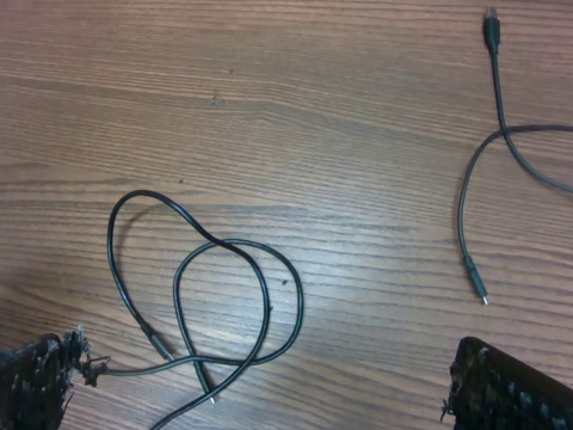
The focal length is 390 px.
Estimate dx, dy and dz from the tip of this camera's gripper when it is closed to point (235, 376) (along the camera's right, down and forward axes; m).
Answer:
(-0.037, 0.100, 0.224)

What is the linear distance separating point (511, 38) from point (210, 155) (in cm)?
32.0

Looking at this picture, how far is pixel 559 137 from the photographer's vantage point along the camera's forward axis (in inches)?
14.32

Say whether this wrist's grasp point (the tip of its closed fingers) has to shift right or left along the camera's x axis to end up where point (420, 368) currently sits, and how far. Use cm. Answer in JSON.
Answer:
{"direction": "right", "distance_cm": 11.4}

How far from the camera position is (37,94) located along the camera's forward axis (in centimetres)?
40.0

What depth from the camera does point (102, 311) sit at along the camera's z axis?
1.117ft

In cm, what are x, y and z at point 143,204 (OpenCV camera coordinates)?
(-13.7, -1.0, 36.4)

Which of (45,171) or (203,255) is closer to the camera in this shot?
(203,255)

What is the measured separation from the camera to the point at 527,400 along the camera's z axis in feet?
0.235

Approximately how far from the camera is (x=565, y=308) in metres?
0.327

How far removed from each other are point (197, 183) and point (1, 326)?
0.222m

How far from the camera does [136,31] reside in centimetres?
41.5

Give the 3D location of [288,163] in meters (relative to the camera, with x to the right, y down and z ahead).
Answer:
(0.001, -0.049, 0.369)

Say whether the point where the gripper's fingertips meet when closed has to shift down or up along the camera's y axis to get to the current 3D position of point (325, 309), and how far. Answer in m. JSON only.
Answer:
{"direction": "down", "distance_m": 0.047}

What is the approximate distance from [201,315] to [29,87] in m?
0.313

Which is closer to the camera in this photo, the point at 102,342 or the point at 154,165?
the point at 102,342

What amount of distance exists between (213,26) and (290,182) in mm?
197

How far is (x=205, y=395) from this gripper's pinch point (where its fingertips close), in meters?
0.248

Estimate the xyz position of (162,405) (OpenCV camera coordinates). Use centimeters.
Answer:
(-10.4, 16.0, 31.9)

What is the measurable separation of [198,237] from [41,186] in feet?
0.567

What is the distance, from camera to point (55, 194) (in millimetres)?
371

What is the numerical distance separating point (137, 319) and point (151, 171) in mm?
140

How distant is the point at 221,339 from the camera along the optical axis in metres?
0.331

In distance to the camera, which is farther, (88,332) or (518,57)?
(518,57)

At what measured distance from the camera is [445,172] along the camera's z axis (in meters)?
0.360
